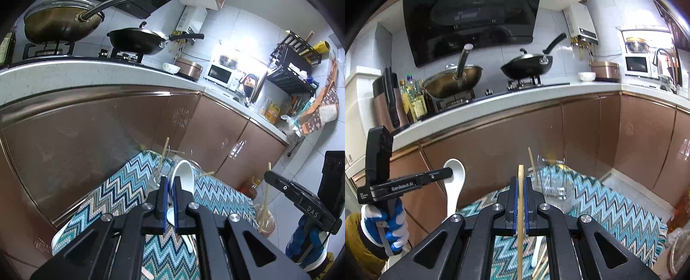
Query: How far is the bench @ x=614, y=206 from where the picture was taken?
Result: 323 mm
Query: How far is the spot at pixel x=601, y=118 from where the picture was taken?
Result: 667 mm
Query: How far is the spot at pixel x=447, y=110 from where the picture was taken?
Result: 425 mm
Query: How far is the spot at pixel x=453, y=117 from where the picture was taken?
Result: 367 mm
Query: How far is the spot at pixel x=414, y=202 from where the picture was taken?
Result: 399 mm
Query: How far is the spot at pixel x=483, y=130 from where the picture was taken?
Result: 429 mm
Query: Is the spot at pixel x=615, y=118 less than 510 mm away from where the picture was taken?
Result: No
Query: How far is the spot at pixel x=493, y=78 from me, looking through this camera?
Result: 886 mm
